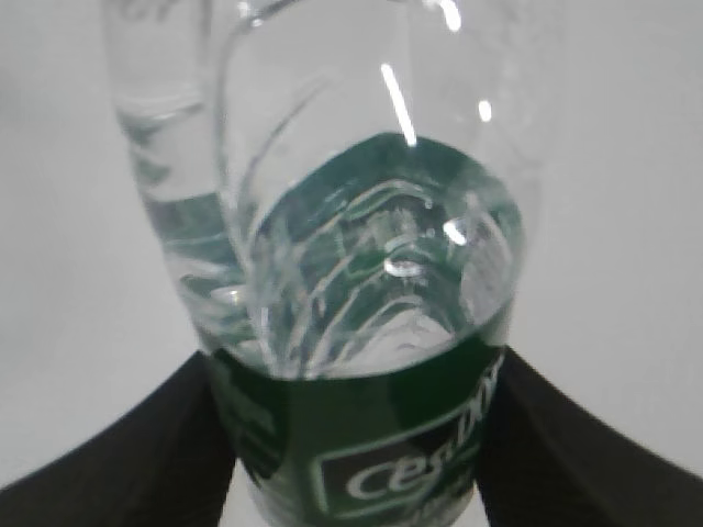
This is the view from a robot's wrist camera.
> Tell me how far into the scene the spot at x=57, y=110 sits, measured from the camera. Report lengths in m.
0.267
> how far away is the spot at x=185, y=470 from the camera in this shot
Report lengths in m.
0.080
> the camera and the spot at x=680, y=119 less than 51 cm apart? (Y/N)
Y.
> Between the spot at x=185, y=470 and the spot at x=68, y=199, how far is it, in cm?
23.9
